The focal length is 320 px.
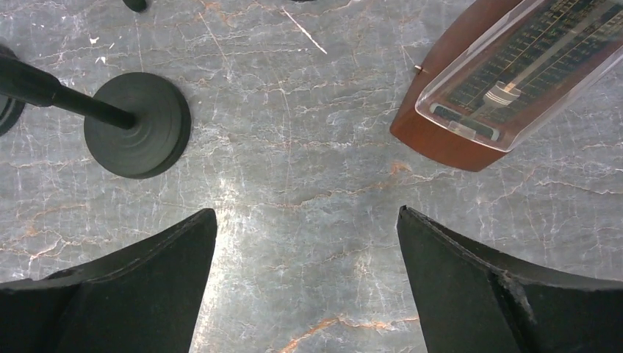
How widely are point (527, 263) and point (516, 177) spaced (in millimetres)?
249

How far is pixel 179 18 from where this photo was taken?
0.334m

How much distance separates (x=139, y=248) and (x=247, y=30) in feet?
0.949

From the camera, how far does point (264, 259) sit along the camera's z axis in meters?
0.307

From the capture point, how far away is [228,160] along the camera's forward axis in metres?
0.318

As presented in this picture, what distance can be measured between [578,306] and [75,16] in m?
0.467

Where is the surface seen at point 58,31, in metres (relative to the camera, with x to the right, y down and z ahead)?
(-0.278, -0.161, 0.347)

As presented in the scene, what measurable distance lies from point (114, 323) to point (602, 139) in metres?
0.384

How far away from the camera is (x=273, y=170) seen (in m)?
0.313

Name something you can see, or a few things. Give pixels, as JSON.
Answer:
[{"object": "clear cover", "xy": [499, 81]}]

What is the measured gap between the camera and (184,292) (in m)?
0.110

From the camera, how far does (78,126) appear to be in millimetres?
337

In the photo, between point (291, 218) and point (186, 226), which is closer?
point (186, 226)

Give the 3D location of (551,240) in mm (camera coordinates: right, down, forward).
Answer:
(218, 57, 285)

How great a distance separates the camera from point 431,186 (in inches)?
11.72

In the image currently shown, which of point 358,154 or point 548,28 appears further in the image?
point 358,154

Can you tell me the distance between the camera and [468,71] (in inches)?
7.48

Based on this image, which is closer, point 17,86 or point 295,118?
point 17,86
